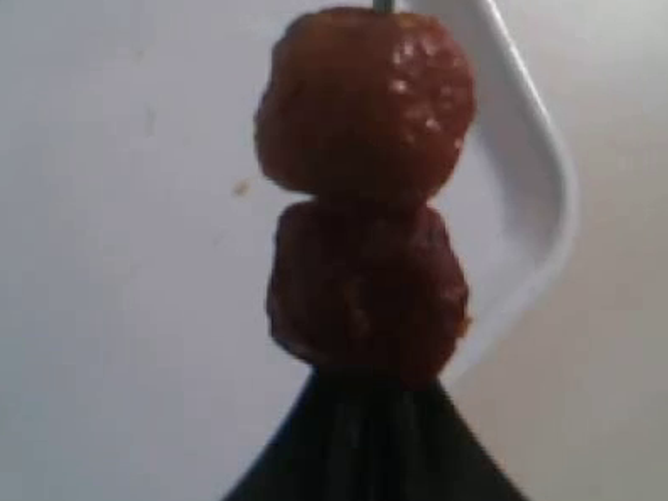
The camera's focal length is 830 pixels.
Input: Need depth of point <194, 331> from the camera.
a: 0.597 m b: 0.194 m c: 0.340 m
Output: b: 0.194 m
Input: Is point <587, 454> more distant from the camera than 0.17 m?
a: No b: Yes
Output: b: Yes
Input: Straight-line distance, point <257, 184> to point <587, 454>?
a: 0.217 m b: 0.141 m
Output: b: 0.141 m
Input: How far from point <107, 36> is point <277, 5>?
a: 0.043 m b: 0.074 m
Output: a: 0.043 m
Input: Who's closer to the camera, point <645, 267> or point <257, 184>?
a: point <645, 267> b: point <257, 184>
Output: b: point <257, 184>
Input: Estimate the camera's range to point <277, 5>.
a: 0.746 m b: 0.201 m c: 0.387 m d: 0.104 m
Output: b: 0.201 m
